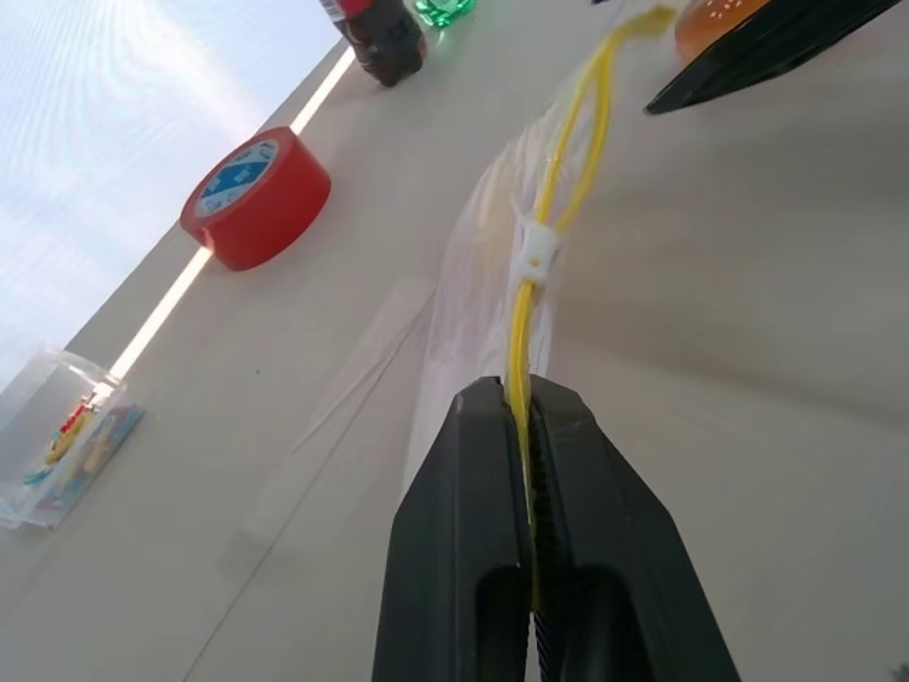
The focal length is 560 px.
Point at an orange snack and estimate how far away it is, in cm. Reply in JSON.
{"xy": [705, 20], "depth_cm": 25.0}
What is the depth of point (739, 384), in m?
0.176
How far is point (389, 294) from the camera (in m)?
0.300
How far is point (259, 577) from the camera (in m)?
0.230
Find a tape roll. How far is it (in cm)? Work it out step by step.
Location: (263, 195)
Edges: (210, 248), (307, 150)
Apparent span = sqrt((307 - 210)^2 + (248 - 150)^2) = 138 px
True span: about 10.0 cm
Depth = focal length * true span / apparent span = 560 * 10.0 / 138 = 40.6 cm
